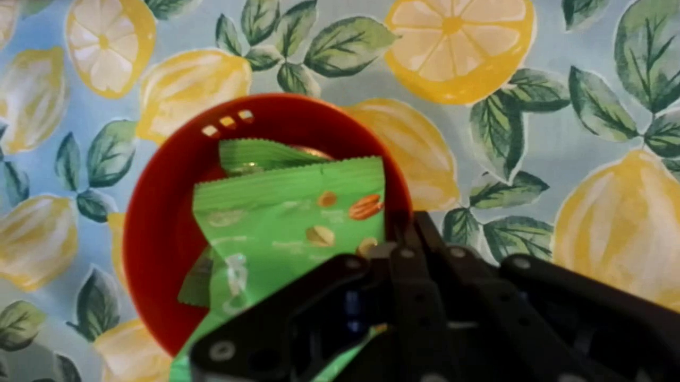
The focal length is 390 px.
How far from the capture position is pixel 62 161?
0.935 feet

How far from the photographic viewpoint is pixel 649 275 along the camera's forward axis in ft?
0.640

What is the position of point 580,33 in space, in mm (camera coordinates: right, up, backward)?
(122, 81, -200)

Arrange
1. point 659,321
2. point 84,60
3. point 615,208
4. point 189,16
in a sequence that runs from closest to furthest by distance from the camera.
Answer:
point 659,321 → point 615,208 → point 189,16 → point 84,60

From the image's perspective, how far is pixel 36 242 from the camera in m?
0.292

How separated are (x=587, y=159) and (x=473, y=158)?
5.6 centimetres

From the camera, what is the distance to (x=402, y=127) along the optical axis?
0.224 meters

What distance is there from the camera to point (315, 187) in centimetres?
16.0

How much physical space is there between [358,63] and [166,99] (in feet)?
0.433

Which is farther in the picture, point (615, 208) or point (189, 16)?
point (189, 16)

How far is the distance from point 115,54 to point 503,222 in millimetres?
276

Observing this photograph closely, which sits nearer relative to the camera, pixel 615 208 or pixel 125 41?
pixel 615 208

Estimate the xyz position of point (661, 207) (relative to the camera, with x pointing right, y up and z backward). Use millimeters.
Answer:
(158, -8, -193)

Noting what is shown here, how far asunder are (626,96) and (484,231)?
9.6cm

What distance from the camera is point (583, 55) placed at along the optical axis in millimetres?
199

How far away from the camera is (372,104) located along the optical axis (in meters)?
0.227

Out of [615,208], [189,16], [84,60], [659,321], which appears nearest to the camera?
[659,321]

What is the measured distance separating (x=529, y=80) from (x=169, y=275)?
0.203 meters

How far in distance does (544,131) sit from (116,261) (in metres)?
0.287

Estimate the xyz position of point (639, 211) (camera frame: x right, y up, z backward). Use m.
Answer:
(0.149, -0.010, -0.195)

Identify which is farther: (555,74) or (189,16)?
(189,16)

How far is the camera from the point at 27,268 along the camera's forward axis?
295 mm

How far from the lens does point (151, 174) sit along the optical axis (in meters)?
0.163
